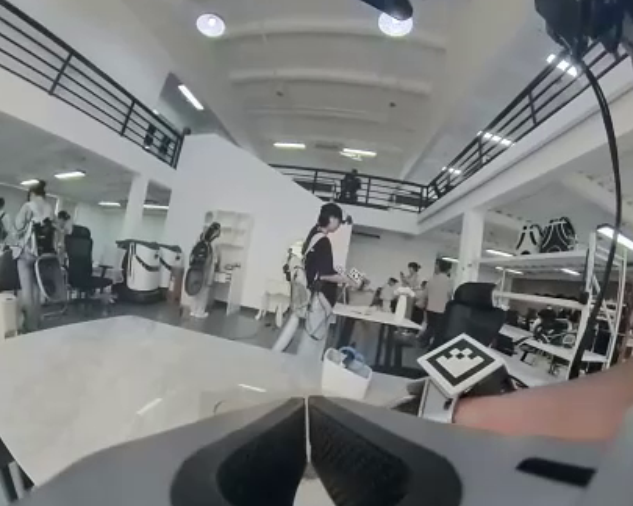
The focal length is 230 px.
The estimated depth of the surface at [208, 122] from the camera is 684cm.
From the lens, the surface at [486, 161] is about 332cm away.
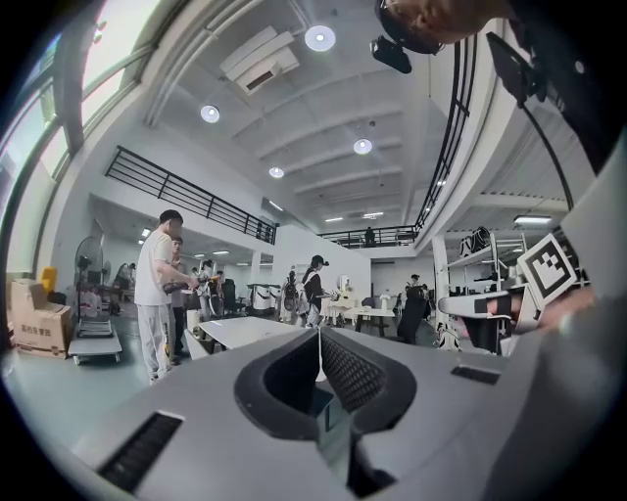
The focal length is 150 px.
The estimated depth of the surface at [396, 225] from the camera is 868cm.
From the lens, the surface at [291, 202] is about 767cm away.
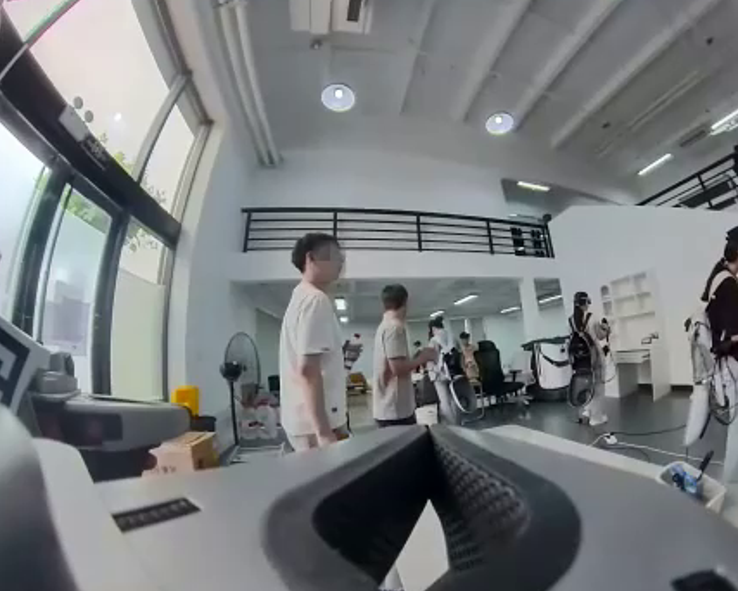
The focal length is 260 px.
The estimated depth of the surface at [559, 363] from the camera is 332cm.
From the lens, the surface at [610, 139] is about 421cm away.
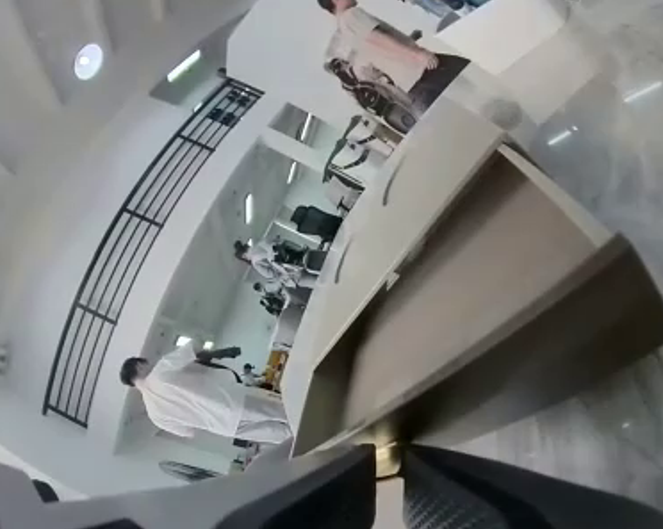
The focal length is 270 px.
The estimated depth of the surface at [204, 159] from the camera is 440cm.
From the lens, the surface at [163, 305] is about 363cm away.
